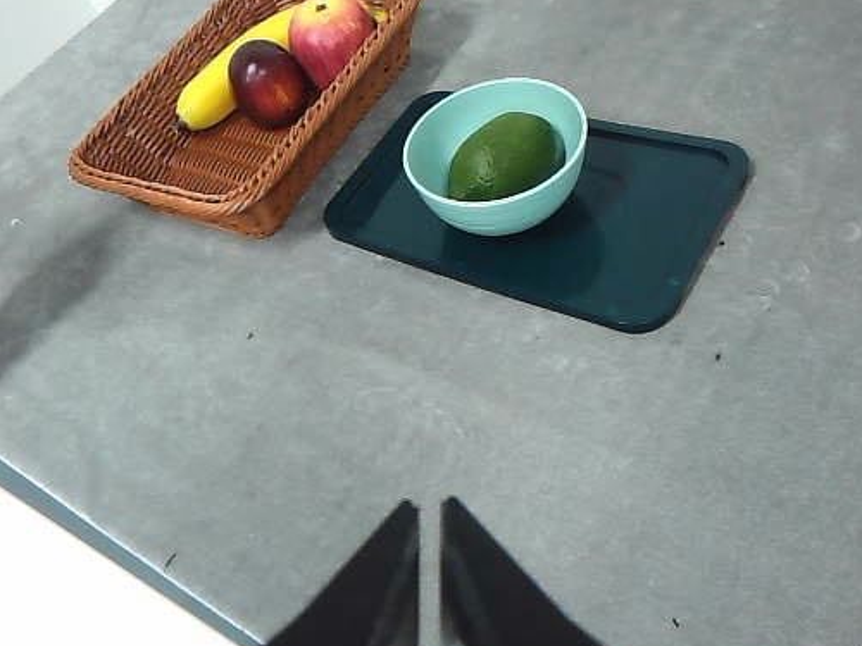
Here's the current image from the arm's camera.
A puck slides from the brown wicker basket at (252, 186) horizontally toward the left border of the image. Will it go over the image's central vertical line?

no

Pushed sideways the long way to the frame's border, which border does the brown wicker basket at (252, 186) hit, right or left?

right

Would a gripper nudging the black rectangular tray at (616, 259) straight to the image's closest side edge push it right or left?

right

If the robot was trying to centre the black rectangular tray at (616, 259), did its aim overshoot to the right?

no

